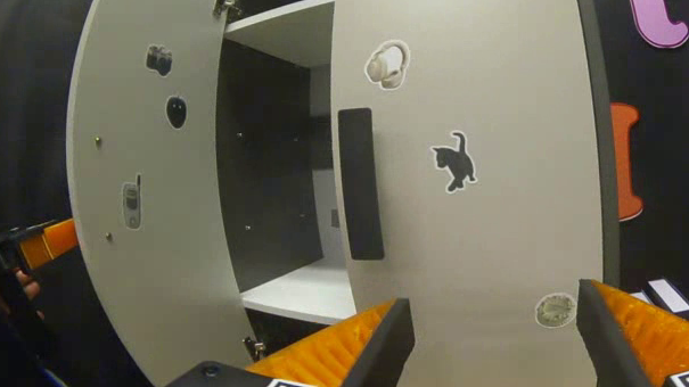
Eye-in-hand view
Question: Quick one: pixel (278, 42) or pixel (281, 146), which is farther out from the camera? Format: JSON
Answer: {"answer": "pixel (281, 146)"}

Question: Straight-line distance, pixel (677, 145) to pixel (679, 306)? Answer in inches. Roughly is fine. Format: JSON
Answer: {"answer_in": 19}

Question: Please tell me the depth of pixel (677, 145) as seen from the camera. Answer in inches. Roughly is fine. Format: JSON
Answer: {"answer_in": 23}

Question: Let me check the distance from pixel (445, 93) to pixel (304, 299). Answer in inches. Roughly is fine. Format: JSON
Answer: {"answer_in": 16}

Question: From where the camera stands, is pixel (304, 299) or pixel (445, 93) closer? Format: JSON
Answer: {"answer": "pixel (445, 93)"}

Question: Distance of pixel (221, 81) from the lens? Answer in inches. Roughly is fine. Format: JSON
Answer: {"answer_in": 21}

